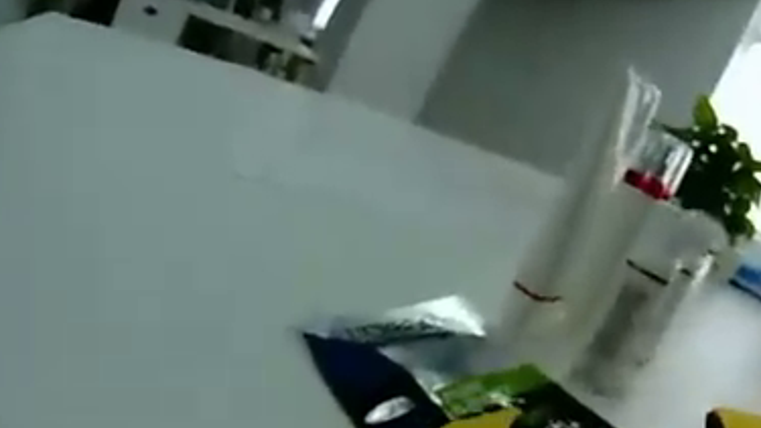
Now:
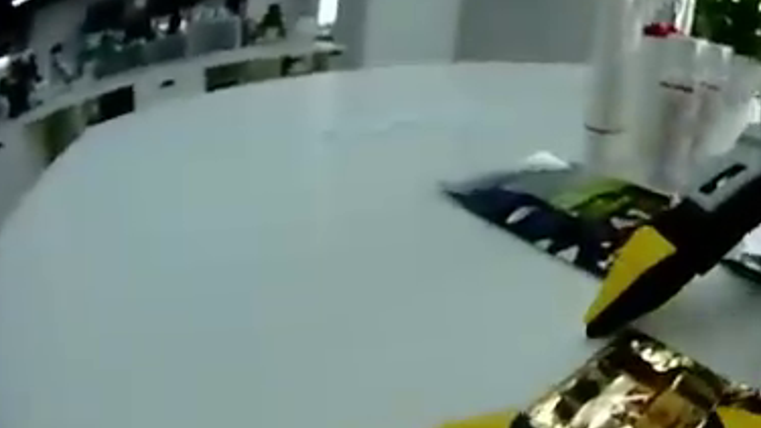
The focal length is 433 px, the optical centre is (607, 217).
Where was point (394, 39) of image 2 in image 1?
[366, 75]
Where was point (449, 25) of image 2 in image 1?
[426, 81]
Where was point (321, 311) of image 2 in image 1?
out of view
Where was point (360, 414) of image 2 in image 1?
out of view
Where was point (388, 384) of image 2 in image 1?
out of view
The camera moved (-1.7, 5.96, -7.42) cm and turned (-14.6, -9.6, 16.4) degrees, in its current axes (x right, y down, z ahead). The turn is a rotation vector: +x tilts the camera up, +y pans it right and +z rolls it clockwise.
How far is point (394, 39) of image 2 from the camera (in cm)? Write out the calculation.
Match in image 1: (366, 75)
Lens distortion: too large to triangulate
Depth ≈ 232.3 cm
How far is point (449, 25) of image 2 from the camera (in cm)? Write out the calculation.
Match in image 1: (426, 81)
Lens distortion: too large to triangulate
Depth ≈ 260.7 cm
